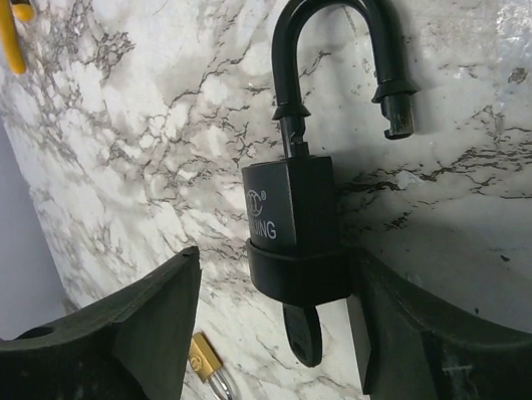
Operator: If the fingertips moved straight toward the black padlock at (299, 267) and could travel 1 centimetre, would they reach it?
Robot: no
Operator: Along the horizontal axis, is the end effector right of the small brass padlock at (205, 363)?
Robot: yes
Operator: To bring the black padlock at (299, 267) over to the small brass padlock at (205, 363), does the robot need to move it down or up in the image?
Robot: down
Operator: depth check: moving the black padlock at (299, 267) to the small brass padlock at (205, 363), does it go closer to the camera or farther from it?
Robot: farther
